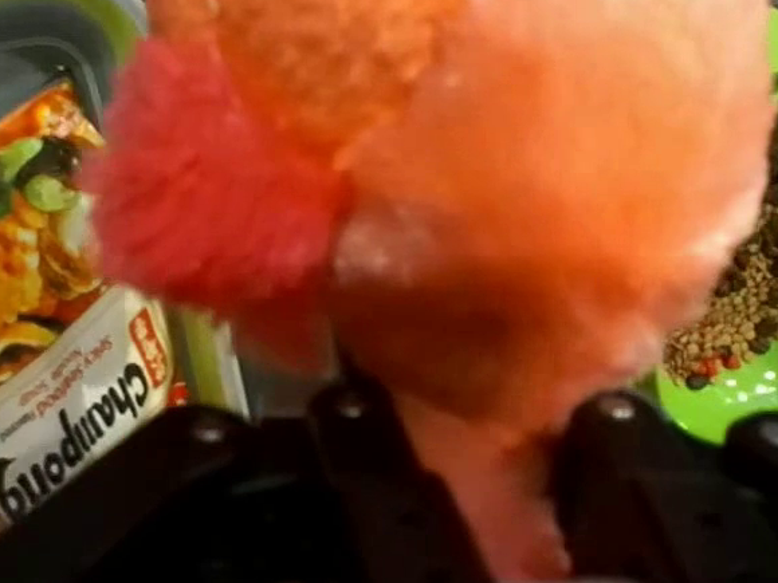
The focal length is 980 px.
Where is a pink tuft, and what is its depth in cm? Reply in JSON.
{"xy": [215, 197], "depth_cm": 12.2}
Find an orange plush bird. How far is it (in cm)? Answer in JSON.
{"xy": [429, 170], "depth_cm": 11.5}
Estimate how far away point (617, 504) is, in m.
0.11
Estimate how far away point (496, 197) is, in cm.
11.3
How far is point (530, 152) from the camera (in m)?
0.11
